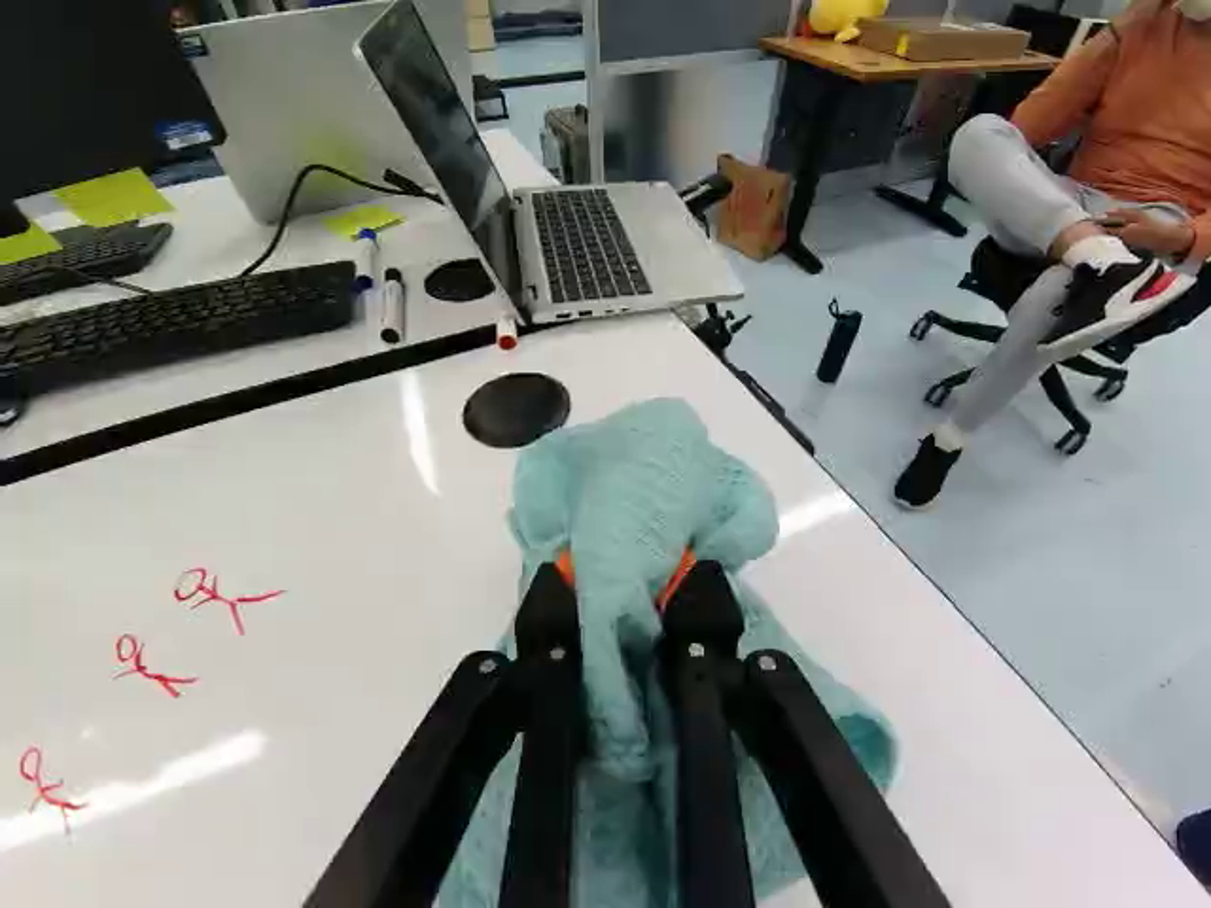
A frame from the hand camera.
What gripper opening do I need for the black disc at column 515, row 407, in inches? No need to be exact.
3 inches.

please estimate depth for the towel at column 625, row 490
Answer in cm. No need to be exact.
13 centimetres.

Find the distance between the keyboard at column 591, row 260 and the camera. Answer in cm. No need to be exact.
50 centimetres.

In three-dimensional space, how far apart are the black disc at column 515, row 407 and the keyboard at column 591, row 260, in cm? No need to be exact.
23 centimetres.

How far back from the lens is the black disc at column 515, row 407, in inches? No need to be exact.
15 inches.

